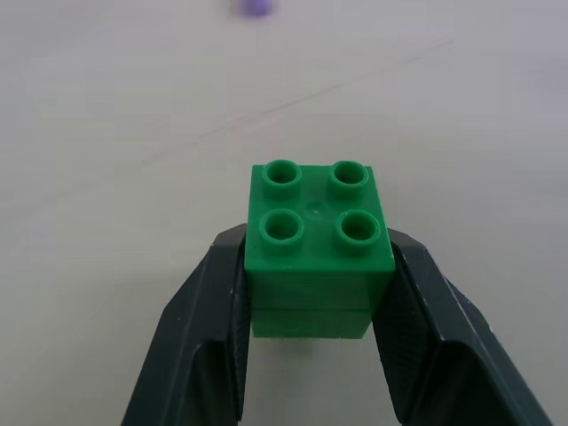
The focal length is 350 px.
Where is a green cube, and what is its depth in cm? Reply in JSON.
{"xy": [318, 253], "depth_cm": 7.5}
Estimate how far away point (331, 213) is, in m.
0.081
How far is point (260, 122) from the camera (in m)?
0.198
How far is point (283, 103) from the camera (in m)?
0.210
